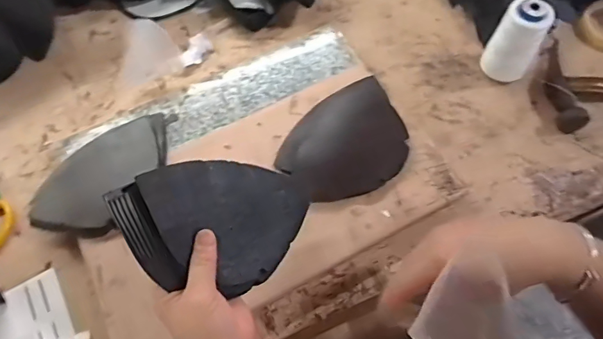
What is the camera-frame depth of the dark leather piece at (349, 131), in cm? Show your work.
Edge pixels: (275, 169), (386, 94)
True size across the line of sight ≈ 15.5 cm
Size in pixels = √((386 - 275)² + (169 - 94)²) = 134 px
Focal length ≈ 430 px
Distance from the camera = focal length · true size / size in pixels = 430 · 15.5 / 134 = 49.7 cm
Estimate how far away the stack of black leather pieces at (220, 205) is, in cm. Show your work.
Edge pixels: (105, 203), (309, 203)
True size across the line of sight ≈ 18.5 cm
Size in pixels = 309 - 105 = 204 px
Distance from the camera = focal length · true size / size in pixels = 430 · 18.5 / 204 = 39.0 cm
